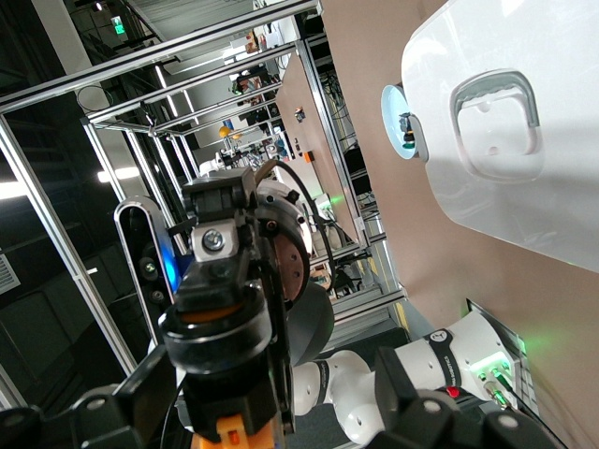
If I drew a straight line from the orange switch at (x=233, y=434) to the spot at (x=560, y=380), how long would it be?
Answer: 715 millimeters
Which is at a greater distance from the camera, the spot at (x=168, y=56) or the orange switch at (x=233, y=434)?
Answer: the spot at (x=168, y=56)
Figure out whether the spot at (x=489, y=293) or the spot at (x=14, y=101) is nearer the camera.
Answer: the spot at (x=489, y=293)
